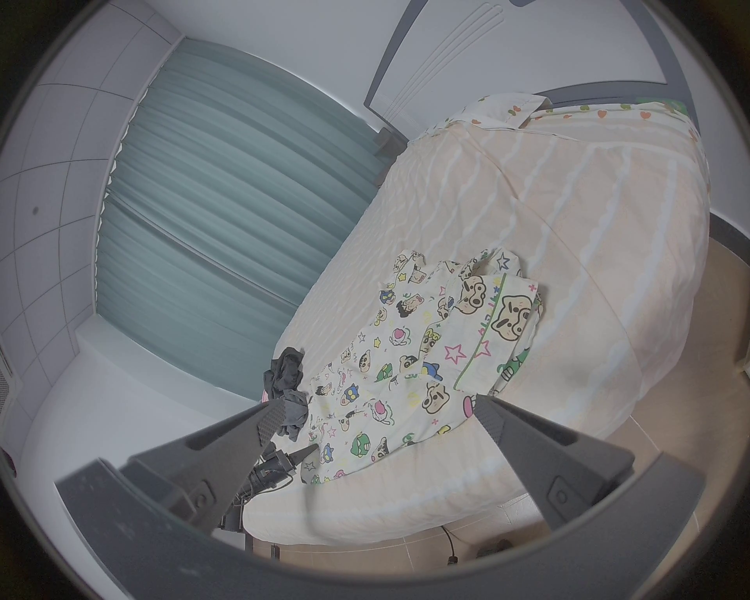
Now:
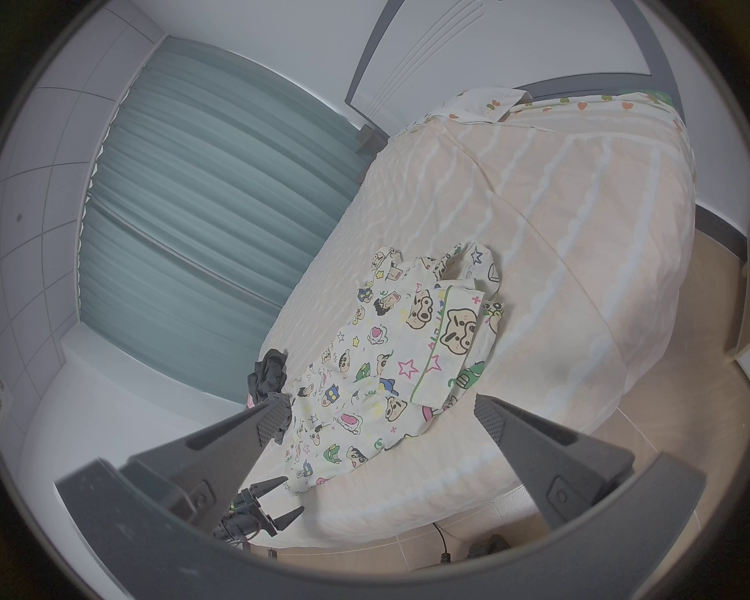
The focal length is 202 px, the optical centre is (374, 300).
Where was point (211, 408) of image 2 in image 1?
[225, 404]
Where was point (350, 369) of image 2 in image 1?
[370, 369]
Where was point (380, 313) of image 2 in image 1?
[403, 315]
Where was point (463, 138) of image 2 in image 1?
[486, 144]
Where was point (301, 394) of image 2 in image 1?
[319, 392]
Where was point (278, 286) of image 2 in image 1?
[295, 285]
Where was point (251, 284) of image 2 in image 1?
[268, 283]
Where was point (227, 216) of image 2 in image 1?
[247, 215]
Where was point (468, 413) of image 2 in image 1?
hidden
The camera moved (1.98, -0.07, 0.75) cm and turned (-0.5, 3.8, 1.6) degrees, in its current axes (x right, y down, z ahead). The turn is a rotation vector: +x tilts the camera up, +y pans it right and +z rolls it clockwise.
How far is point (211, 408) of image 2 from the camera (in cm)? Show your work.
Same point in image 1: (225, 404)
Lens distortion: too large to triangulate
Depth: about 188.6 cm
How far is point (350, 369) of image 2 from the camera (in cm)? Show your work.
Same point in image 1: (370, 369)
Lens distortion: small
Corrected for the turn = (370, 369) rotated by (0.5, -3.8, -1.6) degrees = (359, 368)
Shift in x = 359 - 350 = 9 px, too small to triangulate
Depth: about 41.6 cm
